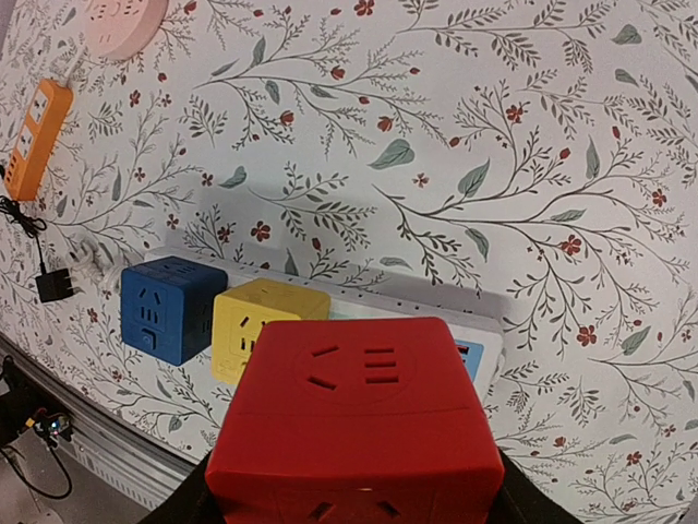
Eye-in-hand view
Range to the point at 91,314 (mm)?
363
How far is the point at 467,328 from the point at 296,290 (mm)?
120
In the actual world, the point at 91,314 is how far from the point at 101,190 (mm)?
149
